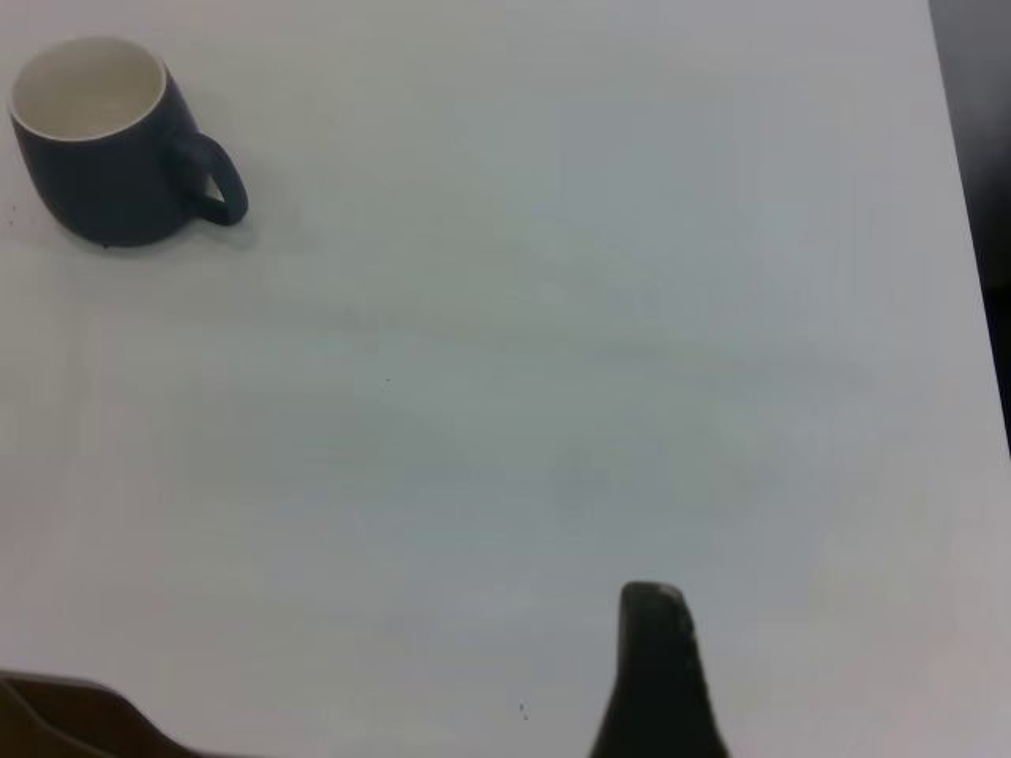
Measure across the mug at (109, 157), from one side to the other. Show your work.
Real size ≈ 9.7 cm
Edges: (44, 203), (186, 105)
Size in the image = √((186 - 44)² + (203 - 105)²) = 173 px
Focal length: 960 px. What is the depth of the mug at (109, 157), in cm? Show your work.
Depth = focal length × real size / size in the image = 960 × 9.7 / 173 = 53.8 cm
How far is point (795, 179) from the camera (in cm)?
61.2
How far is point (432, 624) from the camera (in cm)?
46.5
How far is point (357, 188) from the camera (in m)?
0.594
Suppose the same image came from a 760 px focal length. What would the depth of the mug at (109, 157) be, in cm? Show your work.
Depth = focal length × real size / size in the image = 760 × 9.7 / 173 = 42.6 cm
